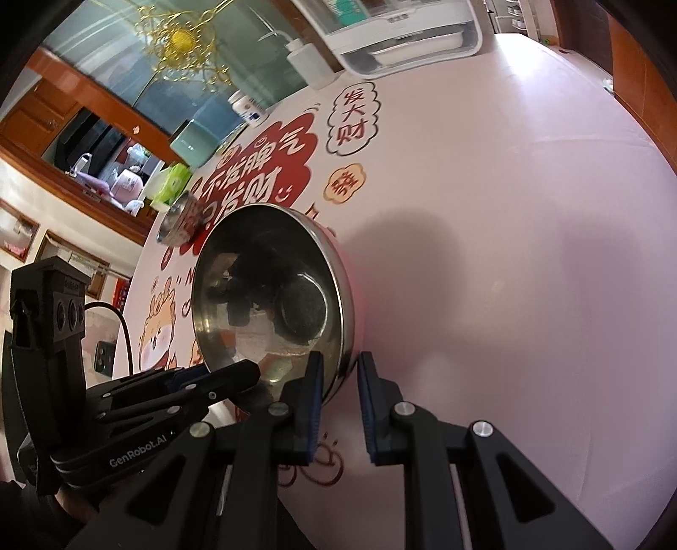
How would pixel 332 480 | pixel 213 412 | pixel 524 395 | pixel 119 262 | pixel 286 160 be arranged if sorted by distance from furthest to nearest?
pixel 119 262 → pixel 286 160 → pixel 213 412 → pixel 332 480 → pixel 524 395

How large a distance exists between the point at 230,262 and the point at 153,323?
38.6 centimetres

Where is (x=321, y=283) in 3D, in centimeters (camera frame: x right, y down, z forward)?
(-1.1, -0.5, 15.7)

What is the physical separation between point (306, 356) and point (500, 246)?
156 mm

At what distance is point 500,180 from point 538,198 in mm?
37

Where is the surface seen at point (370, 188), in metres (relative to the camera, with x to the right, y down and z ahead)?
(0.030, -0.101, 0.241)

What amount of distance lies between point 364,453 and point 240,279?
0.495 feet

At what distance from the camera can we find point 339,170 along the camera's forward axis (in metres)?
0.28

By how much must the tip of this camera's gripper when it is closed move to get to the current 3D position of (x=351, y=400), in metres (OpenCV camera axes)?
(0.007, 0.043, 0.048)

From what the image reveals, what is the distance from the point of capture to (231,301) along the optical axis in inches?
6.71

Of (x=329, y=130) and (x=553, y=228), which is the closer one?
(x=553, y=228)

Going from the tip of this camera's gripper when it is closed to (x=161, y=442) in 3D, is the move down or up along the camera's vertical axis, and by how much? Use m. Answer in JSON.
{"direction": "down", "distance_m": 0.028}

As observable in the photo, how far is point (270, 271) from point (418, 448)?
0.460ft

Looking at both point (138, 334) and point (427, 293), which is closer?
point (427, 293)

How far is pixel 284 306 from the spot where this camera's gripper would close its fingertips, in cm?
6.2

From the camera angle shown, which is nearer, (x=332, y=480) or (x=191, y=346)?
(x=332, y=480)

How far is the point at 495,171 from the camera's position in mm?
178

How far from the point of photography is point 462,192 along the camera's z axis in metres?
0.19

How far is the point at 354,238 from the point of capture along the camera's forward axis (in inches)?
8.99

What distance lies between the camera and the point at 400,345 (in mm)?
175

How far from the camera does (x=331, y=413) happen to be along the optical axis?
181 millimetres

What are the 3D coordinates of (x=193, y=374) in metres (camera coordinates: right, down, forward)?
(-0.102, 0.058, 0.153)

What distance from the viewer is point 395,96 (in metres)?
0.29

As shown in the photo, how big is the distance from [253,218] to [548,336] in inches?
7.89

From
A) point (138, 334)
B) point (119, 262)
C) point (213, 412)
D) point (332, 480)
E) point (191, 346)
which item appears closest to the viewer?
point (332, 480)

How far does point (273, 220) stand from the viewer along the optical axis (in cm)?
14.5

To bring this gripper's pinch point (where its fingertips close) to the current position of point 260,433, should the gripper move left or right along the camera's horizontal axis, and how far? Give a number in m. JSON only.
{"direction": "left", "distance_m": 0.024}
